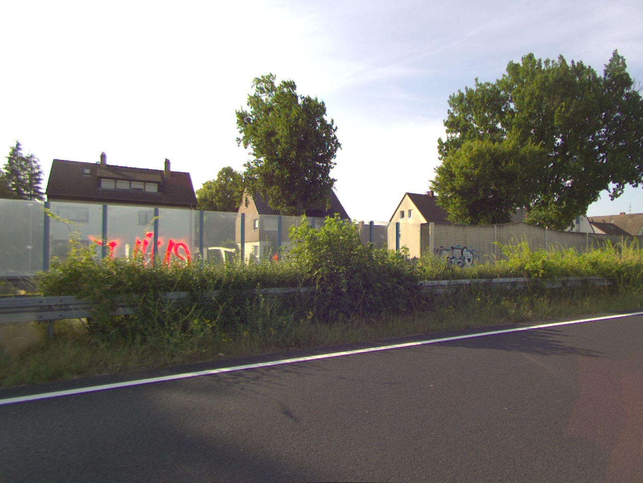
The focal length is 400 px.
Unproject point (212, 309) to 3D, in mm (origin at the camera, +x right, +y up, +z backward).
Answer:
(-1747, -1052, -6506)

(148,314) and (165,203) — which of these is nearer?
(148,314)

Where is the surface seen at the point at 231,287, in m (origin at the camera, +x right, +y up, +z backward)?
(-1.48, -0.73, -6.66)

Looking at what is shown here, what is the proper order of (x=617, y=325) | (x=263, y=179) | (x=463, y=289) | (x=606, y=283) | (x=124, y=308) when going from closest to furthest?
(x=124, y=308), (x=617, y=325), (x=463, y=289), (x=606, y=283), (x=263, y=179)

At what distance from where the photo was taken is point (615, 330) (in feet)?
22.3

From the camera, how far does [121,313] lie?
6.06 m

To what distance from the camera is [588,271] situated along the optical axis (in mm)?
11327

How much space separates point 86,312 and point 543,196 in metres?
39.9

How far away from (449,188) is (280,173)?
47.8 feet

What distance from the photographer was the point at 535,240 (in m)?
30.0

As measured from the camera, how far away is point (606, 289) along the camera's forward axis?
12.2m

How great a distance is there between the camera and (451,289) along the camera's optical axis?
29.5ft

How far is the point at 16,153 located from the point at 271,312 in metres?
35.2

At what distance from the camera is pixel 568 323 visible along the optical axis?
24.6ft

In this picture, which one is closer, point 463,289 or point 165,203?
point 463,289

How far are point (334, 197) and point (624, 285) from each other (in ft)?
125

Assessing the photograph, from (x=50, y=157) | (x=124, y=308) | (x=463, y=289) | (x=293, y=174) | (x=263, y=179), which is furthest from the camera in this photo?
(x=50, y=157)

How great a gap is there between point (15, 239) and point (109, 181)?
9379mm

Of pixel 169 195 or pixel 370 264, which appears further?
pixel 169 195

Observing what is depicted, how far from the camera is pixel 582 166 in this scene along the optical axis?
1437 inches

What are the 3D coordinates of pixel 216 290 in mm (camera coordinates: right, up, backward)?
(-1688, -754, -6523)

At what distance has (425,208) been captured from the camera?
55.0 m

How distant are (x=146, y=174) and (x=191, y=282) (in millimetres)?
36319
